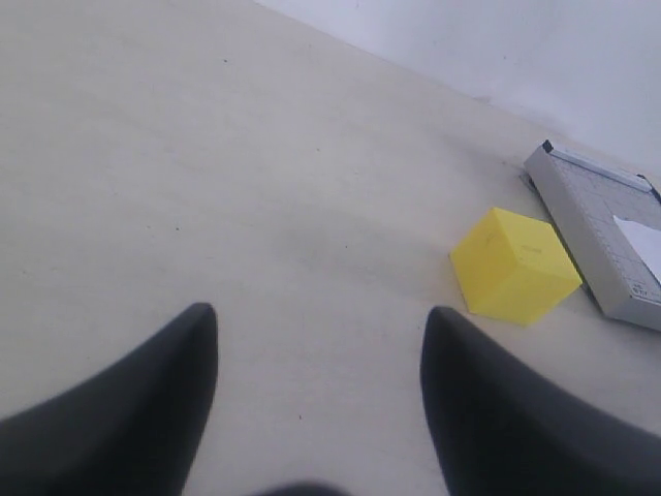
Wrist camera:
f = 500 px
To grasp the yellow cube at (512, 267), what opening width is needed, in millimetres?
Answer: 85
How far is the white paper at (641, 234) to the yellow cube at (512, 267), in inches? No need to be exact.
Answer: 11
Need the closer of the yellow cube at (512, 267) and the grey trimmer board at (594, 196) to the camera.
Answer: yellow cube
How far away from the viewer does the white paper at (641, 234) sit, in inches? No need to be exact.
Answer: 21
